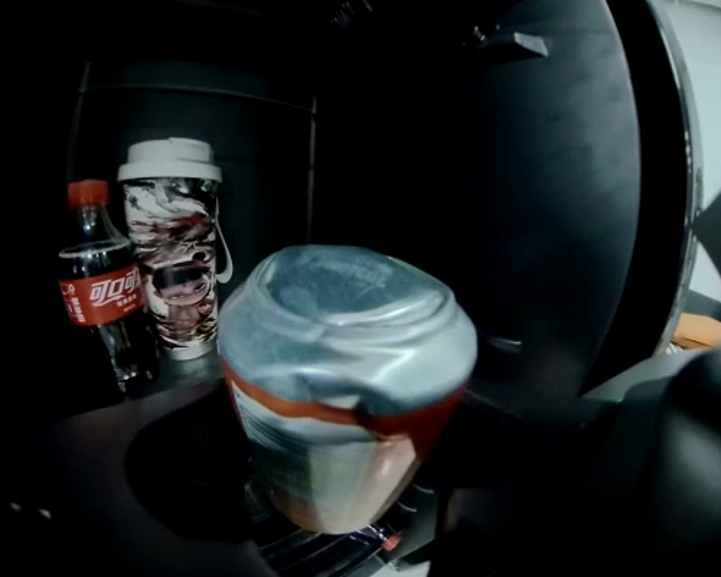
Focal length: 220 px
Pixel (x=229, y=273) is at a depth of 21 centimetres.
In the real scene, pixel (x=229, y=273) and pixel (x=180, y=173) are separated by 12 centimetres, point to point.
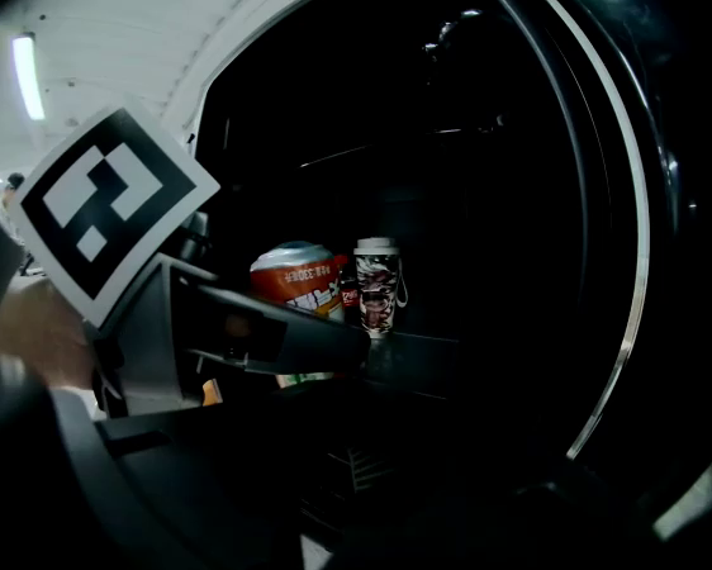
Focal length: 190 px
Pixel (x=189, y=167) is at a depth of 6 centimetres.
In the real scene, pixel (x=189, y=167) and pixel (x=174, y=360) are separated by 8 centimetres, point to point.
